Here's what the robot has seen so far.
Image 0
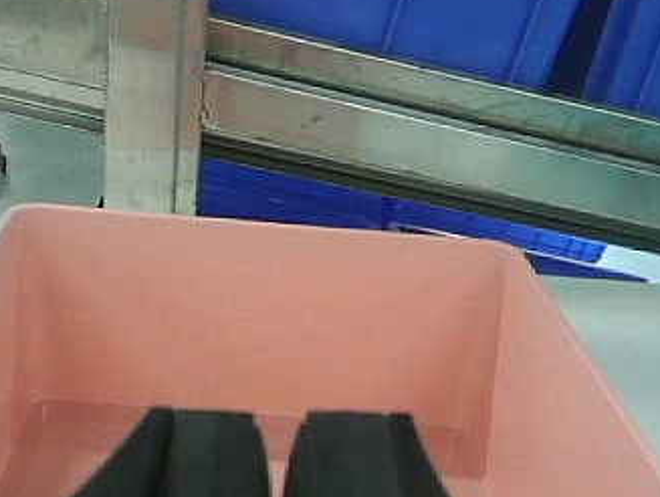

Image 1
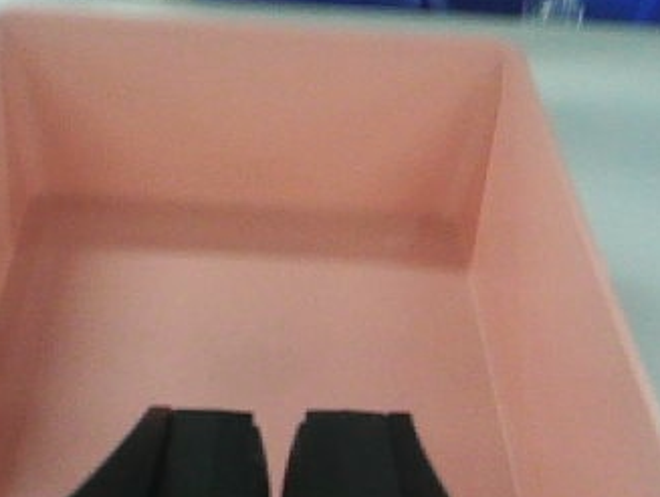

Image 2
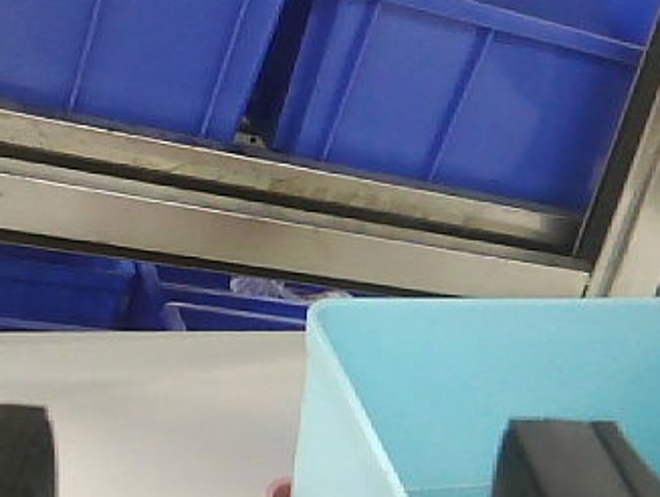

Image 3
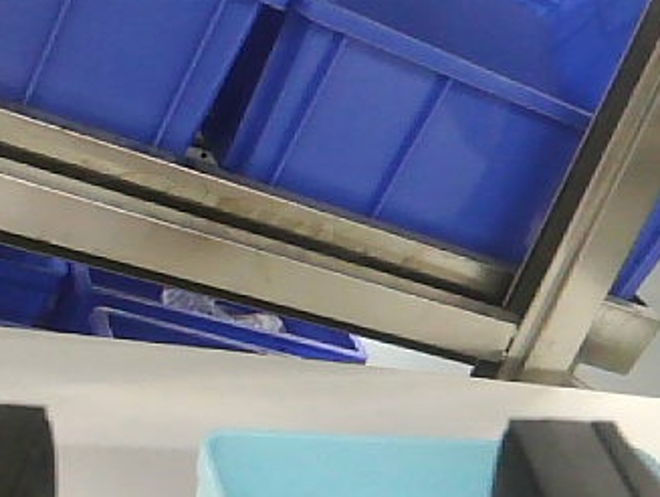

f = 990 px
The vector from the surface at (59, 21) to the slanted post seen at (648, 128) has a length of 17.3 inches.
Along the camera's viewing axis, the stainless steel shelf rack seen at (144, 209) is 29.7 inches out.
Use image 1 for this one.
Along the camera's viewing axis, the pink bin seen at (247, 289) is 18.0 inches out.
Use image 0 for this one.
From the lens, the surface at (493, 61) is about 29.6 inches away.
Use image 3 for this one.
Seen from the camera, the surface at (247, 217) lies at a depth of 32.3 inches.
